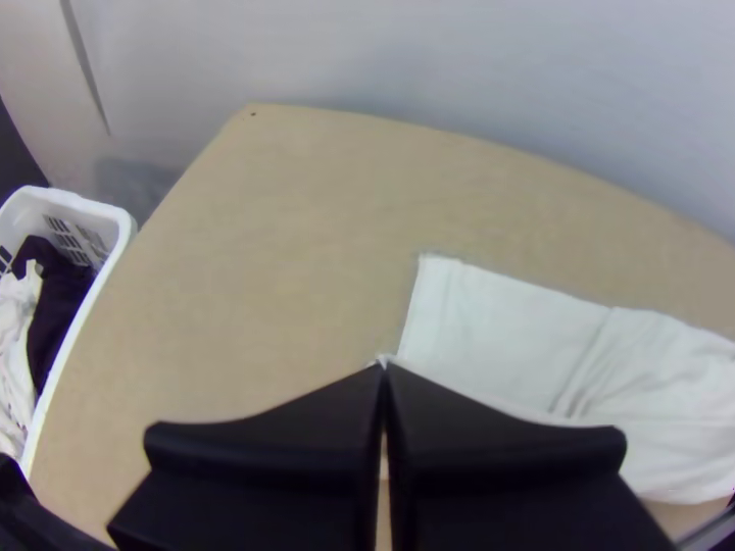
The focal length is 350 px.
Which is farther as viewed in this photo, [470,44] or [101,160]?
[101,160]

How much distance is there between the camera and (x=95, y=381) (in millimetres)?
211

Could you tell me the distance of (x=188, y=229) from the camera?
0.292 meters

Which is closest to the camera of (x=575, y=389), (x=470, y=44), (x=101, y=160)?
(x=575, y=389)

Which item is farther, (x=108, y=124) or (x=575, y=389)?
(x=108, y=124)

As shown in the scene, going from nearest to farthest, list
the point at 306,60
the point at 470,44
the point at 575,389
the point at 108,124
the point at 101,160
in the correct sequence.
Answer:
the point at 575,389, the point at 470,44, the point at 306,60, the point at 108,124, the point at 101,160

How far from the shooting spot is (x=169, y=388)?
21.5 centimetres

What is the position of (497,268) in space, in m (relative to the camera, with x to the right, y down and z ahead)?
(0.105, -0.006, 0.272)

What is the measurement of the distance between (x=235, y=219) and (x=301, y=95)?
21.1cm

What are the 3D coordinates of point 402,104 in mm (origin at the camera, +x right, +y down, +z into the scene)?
(40, -205, 385)

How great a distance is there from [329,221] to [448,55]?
0.751 feet

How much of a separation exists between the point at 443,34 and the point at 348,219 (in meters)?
0.229

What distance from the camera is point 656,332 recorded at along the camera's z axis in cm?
23.2

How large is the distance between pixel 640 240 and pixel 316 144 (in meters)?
0.367

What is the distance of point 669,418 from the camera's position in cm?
19.5

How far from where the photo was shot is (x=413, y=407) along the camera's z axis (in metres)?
0.064

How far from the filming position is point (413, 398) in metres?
0.070

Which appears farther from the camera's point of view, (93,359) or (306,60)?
(306,60)

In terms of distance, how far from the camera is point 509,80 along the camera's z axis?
32.3 cm

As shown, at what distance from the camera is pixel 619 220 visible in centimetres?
30.9

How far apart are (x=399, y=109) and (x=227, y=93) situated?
24.2 centimetres

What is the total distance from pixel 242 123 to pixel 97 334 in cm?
28.6

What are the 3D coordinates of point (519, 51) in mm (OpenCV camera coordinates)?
(157, -239, 292)
